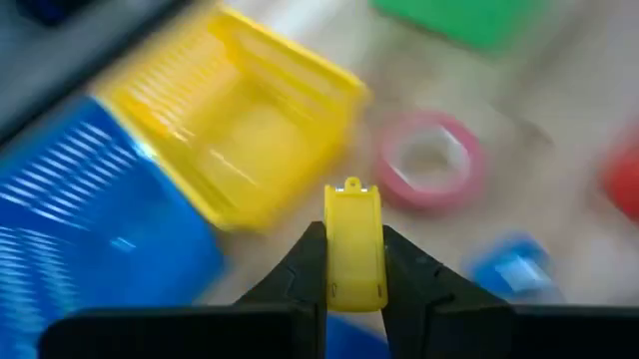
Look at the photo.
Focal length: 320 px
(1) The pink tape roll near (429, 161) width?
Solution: Close to 6.2 cm.
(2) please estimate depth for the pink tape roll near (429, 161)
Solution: Roughly 21.8 cm from the viewpoint.
